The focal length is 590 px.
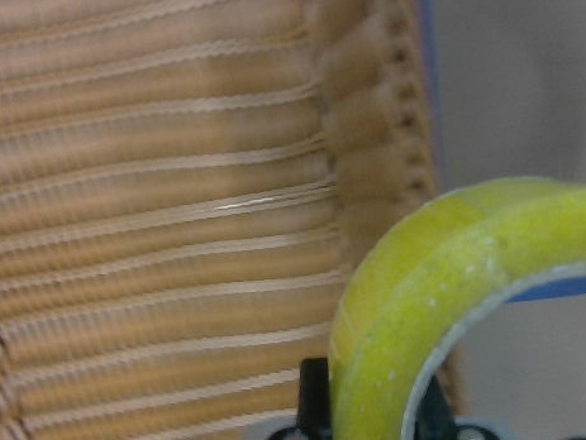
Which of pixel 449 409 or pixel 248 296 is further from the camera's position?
pixel 248 296

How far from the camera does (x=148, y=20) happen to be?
275mm

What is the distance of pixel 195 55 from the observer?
0.277 meters

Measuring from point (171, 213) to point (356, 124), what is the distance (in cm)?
10.3

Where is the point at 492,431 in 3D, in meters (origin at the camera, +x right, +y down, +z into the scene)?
(0.038, 0.040, 0.108)

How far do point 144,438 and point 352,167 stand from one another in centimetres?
17.9

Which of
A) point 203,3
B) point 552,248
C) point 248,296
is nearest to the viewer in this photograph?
point 552,248

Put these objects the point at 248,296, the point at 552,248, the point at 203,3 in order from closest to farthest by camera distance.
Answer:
the point at 552,248 < the point at 203,3 < the point at 248,296

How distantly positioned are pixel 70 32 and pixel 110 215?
84 mm

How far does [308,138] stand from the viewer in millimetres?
282

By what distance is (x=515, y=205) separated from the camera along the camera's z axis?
0.122m

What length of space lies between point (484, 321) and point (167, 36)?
211mm

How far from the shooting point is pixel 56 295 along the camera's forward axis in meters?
0.298

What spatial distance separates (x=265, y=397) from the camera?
0.987ft

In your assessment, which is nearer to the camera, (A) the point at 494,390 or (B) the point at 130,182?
(B) the point at 130,182

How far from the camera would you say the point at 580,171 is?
0.289m

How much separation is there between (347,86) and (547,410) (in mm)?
211

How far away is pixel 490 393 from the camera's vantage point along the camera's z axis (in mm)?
314

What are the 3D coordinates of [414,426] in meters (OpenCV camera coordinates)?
(0.026, 0.045, 0.126)

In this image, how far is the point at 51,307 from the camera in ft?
0.981

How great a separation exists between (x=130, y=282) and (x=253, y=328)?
0.064m

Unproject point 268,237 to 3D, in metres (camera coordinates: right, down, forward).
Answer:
(-0.012, 0.008, 0.289)

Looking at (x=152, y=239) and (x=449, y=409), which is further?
(x=152, y=239)
